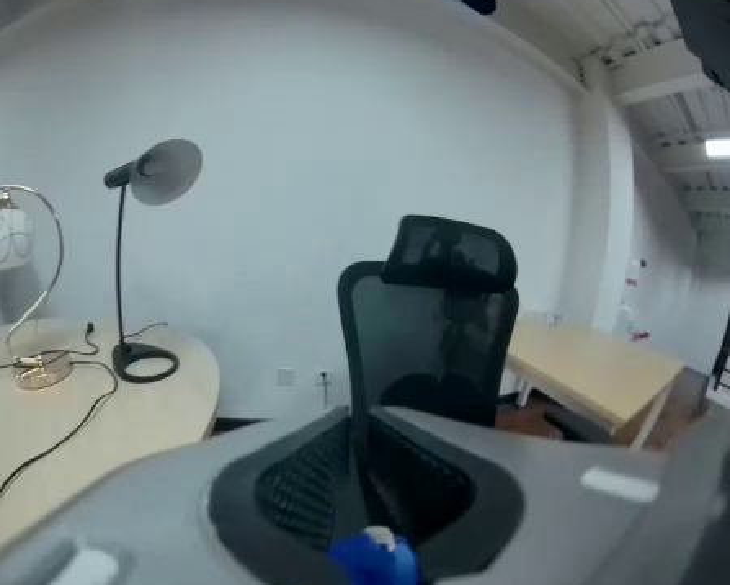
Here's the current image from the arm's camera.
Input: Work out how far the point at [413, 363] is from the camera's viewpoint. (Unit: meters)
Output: 0.546
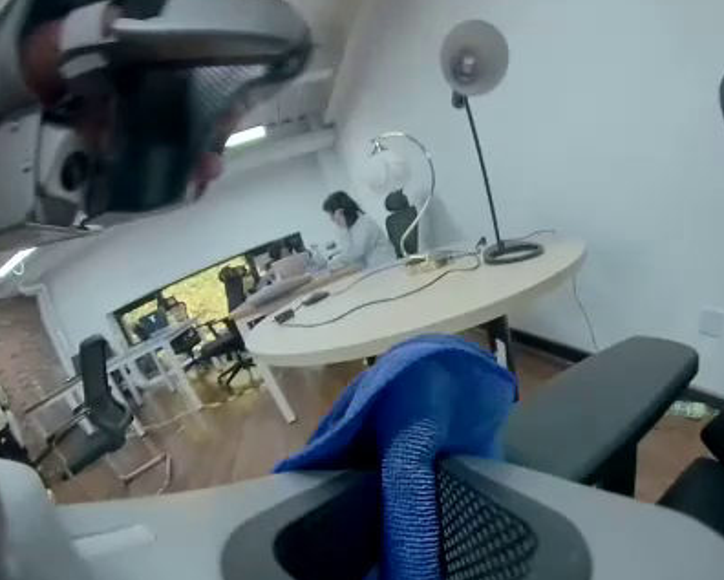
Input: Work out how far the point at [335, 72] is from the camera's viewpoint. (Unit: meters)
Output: 2.261
